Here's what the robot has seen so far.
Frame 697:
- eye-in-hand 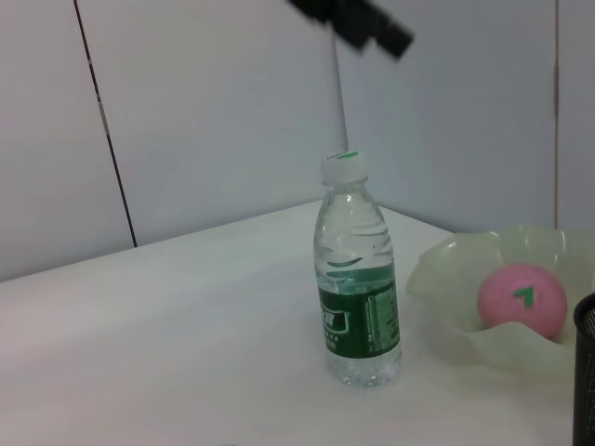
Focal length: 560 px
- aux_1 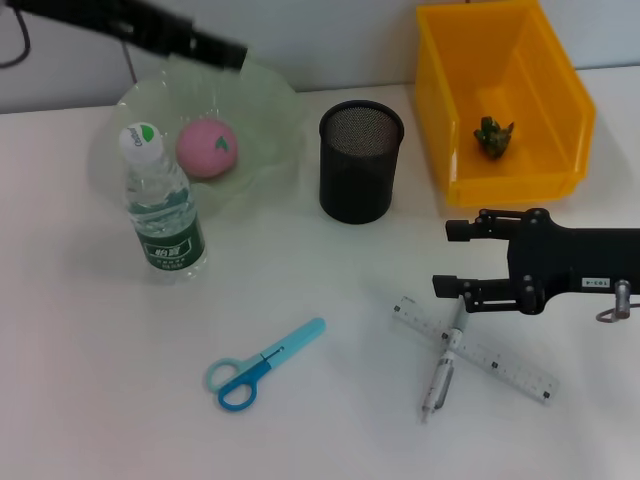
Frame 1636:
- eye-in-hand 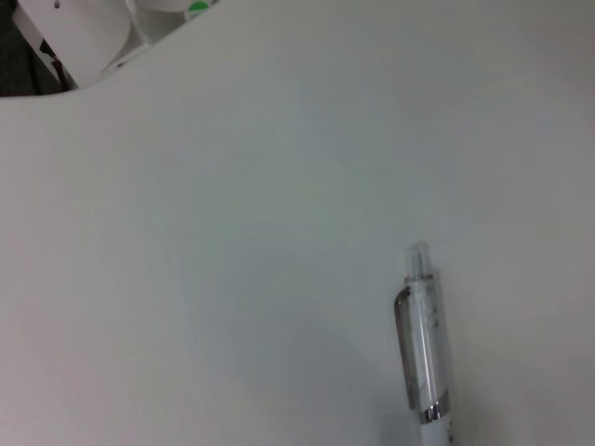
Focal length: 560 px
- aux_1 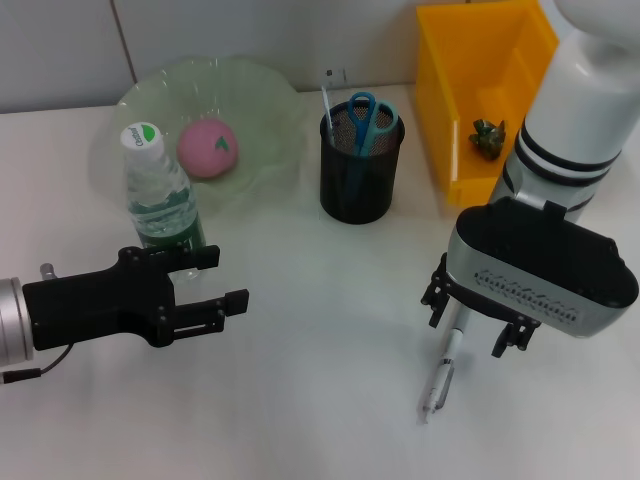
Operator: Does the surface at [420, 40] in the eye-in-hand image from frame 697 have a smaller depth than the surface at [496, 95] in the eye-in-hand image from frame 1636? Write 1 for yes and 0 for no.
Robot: 0
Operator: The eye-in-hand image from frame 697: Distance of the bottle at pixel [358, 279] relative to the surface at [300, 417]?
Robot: around 110mm
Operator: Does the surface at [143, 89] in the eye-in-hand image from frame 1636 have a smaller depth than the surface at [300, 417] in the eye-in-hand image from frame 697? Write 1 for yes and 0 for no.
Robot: 1
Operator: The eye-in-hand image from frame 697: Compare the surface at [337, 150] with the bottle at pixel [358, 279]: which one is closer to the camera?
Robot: the bottle at pixel [358, 279]
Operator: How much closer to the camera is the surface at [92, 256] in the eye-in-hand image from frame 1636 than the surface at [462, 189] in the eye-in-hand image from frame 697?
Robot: 489mm
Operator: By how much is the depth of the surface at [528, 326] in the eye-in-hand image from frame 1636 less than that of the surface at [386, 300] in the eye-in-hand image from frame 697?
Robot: 193mm
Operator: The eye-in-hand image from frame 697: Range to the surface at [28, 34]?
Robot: around 721mm
